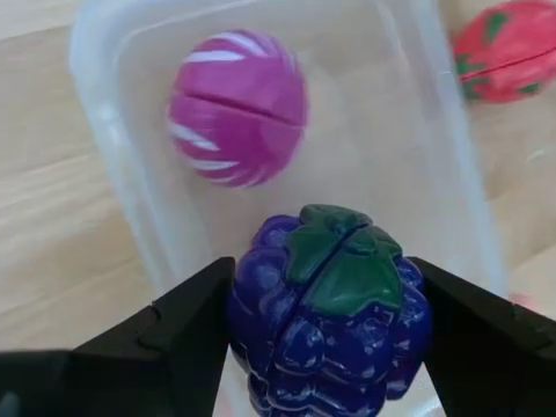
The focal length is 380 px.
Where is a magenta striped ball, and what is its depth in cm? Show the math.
Pixel: (238, 109)
Opposite edges: (216, 183), (261, 33)
Size in pixels = √((261 − 216)² + (183 − 33)²) = 157 px
Actual size ≈ 5.2 cm
Distance from the camera = focal length × actual size / size in pixels = 380 × 5.2 / 157 = 12.6 cm
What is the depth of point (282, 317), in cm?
7.1
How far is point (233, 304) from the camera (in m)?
0.080
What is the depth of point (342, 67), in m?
0.181
